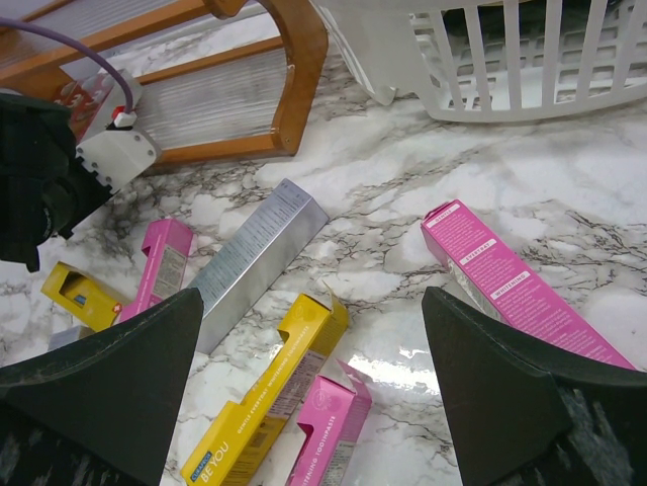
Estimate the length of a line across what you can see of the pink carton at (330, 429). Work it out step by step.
True span: about 4.2 cm
Opposite edges: (299, 417), (356, 440)
Apparent span = sqrt((356 - 299)^2 + (440 - 417)^2) = 61 px
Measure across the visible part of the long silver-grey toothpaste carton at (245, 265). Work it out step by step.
True span: about 5.5 cm
Opposite edges: (223, 246), (269, 286)
Apparent span = sqrt((269 - 223)^2 + (286 - 246)^2) = 61 px
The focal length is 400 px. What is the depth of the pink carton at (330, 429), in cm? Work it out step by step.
Depth = focal length * true span / apparent span = 400 * 4.2 / 61 = 27.5 cm
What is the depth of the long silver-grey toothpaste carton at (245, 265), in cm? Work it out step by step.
Depth = focal length * true span / apparent span = 400 * 5.5 / 61 = 36.1 cm
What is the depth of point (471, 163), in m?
0.335
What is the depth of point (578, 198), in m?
0.285
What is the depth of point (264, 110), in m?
0.483
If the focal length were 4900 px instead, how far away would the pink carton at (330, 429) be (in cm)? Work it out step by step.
Depth = focal length * true span / apparent span = 4900 * 4.2 / 61 = 337.4 cm
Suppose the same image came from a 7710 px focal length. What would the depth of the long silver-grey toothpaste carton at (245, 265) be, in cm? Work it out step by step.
Depth = focal length * true span / apparent span = 7710 * 5.5 / 61 = 695.2 cm
